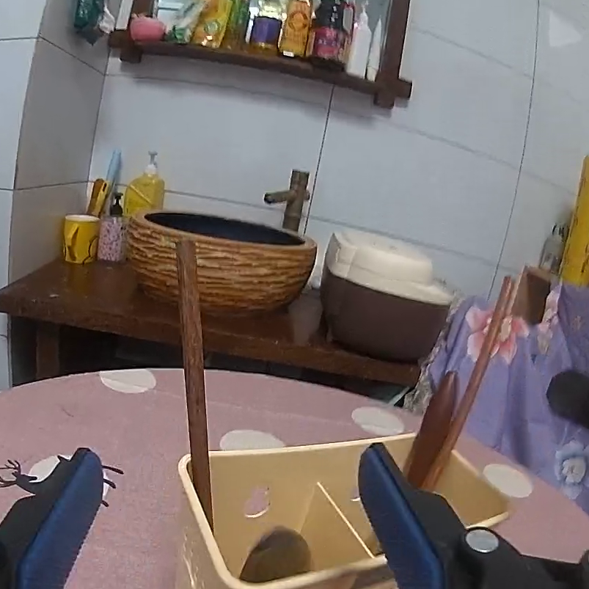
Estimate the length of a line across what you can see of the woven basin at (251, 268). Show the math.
Real size ≈ 34.1 cm
Edge pixels: (128, 251), (307, 278)
Size in the image = √((307 − 128)² + (278 − 251)²) = 181 px
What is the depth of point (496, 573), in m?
0.063
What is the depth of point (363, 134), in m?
1.053
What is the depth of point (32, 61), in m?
0.656
